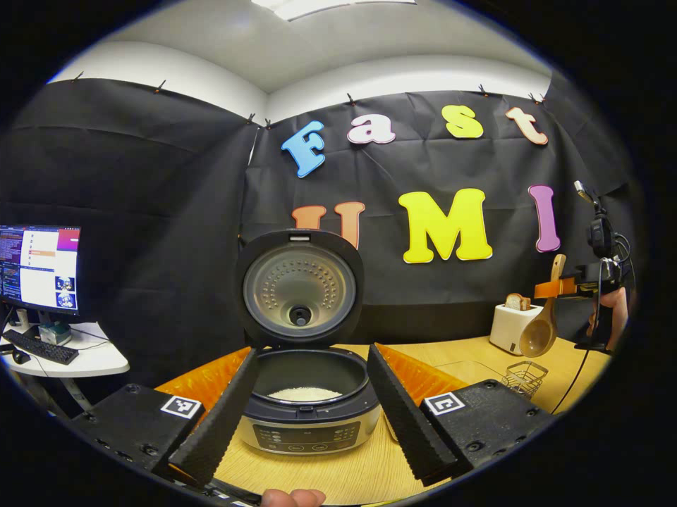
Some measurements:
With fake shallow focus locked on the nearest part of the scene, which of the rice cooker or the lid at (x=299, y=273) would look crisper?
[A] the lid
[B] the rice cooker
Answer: B
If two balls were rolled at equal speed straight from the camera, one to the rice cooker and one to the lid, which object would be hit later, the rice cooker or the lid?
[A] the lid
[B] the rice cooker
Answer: A
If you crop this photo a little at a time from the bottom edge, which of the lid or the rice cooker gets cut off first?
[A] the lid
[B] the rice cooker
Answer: B
